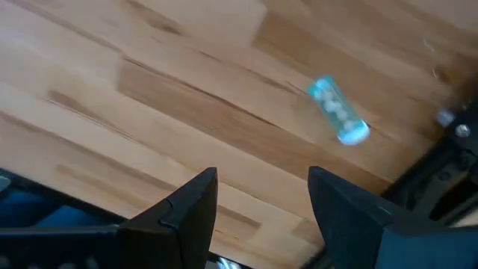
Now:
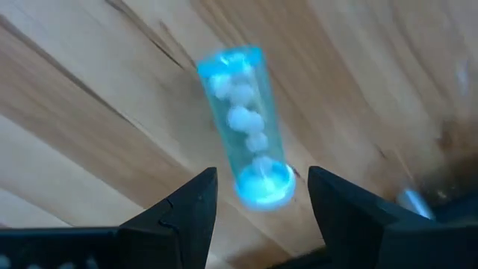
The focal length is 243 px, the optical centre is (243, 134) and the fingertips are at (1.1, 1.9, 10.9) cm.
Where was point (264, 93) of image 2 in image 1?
[339, 92]
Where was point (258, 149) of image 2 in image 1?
[344, 119]
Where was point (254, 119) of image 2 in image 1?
[339, 104]
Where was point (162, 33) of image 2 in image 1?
[287, 84]
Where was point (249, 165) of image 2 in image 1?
[342, 127]
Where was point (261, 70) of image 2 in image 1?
[334, 83]
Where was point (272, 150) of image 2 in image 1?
[351, 117]
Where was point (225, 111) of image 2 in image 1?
[323, 105]
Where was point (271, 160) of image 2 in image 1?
[353, 122]
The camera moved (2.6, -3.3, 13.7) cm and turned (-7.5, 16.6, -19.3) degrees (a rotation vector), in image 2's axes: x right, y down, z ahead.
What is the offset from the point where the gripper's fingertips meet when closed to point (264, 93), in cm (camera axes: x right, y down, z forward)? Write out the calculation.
Match in image 1: (339, 92)
Lens distortion: small, but the parallax is too slight for a reliable depth
Estimated depth ≈ 9.7 cm
Right of the camera = (x - centre x) * depth / focal length = (264 - 243) * 9.7 / 243 = 0.8 cm
Down from the camera = (y - centre y) * depth / focal length = (93 - 134) * 9.7 / 243 = -1.6 cm
From the fingertips = (right, down, depth) - fingertips = (0.8, -1.6, 9.7) - (1.1, 1.9, 10.9) = (-0.3, -3.5, -1.2) cm
Between the fingers? no
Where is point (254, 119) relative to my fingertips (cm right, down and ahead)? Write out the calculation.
Match in image 1: (339, 104)
Lens distortion: small, but the parallax is too slight for a reliable depth
Estimated depth ≈ 10.0 cm
Right of the camera = (x - centre x) * depth / focal length = (254 - 243) * 10.0 / 243 = 0.5 cm
Down from the camera = (y - centre y) * depth / focal length = (119 - 134) * 10.0 / 243 = -0.6 cm
From the fingertips = (right, down, depth) - fingertips = (0.5, -0.6, 10.0) - (1.1, 1.9, 10.9) = (-0.6, -2.5, -0.9) cm
Between the fingers? no
